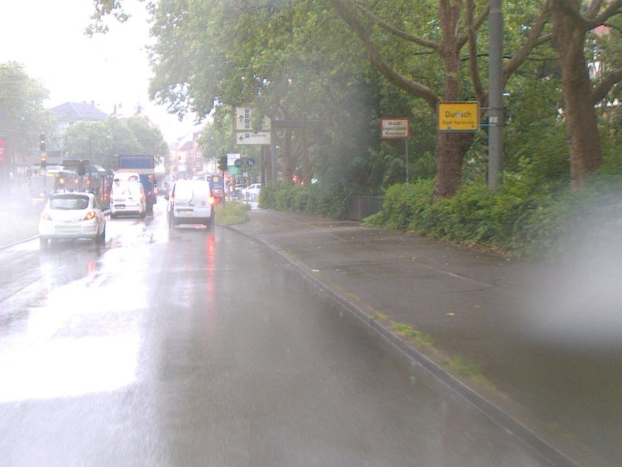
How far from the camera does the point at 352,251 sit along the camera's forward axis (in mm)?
25263

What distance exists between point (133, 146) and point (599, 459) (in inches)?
2861

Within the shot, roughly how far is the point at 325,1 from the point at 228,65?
10095 mm

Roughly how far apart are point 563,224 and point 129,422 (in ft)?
42.6

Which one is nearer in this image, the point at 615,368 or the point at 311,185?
the point at 615,368

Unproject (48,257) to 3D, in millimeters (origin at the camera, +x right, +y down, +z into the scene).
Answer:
(-7364, 640, 30123)

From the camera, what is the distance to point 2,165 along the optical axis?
115 ft

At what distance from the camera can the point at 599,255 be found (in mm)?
17605

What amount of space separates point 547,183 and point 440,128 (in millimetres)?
4074

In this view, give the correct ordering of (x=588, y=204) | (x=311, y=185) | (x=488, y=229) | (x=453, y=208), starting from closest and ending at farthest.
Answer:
(x=588, y=204), (x=488, y=229), (x=453, y=208), (x=311, y=185)

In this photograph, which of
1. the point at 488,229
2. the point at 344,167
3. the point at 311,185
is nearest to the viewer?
the point at 488,229

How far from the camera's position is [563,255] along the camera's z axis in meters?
19.0

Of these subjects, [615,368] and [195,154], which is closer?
[615,368]

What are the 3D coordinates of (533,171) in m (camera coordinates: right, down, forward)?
(4.30, -1.15, 21.44)

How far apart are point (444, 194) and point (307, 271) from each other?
1140cm

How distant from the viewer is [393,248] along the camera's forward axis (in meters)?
25.6

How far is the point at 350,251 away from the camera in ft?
82.7

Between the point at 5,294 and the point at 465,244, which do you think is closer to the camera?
the point at 465,244

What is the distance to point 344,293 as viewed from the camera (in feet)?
51.6

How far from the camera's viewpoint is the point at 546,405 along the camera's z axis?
24.8ft

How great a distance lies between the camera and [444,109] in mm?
25004

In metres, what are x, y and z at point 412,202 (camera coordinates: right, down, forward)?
(3.09, -0.93, 33.48)

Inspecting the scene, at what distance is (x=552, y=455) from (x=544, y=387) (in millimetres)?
1708
